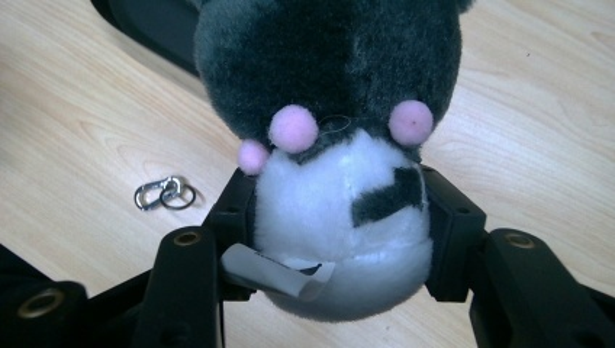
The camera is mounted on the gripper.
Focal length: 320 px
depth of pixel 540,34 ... 26cm
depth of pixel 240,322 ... 27cm
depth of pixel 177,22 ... 29cm
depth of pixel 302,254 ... 7cm
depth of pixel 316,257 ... 7cm
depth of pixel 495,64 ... 26cm
